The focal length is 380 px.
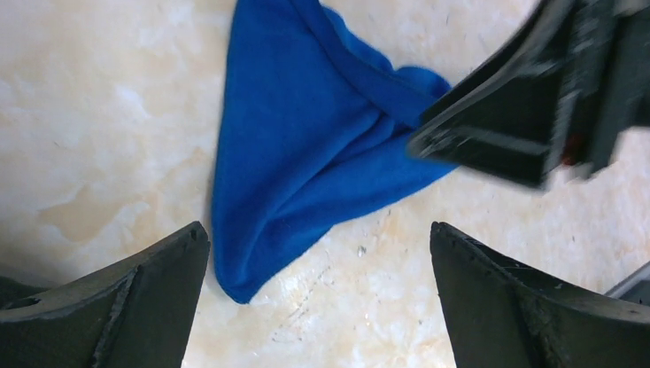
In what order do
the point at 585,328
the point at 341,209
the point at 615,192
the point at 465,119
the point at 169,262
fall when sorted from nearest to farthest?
the point at 585,328
the point at 169,262
the point at 465,119
the point at 341,209
the point at 615,192

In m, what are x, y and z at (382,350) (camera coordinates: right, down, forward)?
(0.047, 0.137, 0.316)

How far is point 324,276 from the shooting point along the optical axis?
0.970ft

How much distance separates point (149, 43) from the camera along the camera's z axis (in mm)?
248

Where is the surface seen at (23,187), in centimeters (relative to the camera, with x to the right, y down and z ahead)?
(-16.8, 0.2, 20.7)

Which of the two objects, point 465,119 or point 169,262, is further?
point 465,119

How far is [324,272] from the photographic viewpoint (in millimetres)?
296

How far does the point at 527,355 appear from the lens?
0.082 metres

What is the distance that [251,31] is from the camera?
0.922 ft

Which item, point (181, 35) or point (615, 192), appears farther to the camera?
point (615, 192)

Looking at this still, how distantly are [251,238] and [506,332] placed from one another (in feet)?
0.614

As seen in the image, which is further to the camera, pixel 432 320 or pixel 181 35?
pixel 432 320

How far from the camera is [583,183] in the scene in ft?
1.616

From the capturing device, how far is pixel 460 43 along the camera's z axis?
1.313ft

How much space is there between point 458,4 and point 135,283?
1.393 feet

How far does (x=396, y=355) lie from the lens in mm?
323

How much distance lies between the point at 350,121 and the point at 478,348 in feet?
0.740

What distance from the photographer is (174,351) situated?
115 mm

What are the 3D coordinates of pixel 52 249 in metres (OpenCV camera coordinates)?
(-0.154, 0.037, 0.211)

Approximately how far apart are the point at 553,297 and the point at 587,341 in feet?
0.054

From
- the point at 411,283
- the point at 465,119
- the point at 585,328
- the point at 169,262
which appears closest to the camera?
the point at 585,328

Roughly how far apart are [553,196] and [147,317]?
0.481 meters

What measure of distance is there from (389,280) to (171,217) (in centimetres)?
18.4
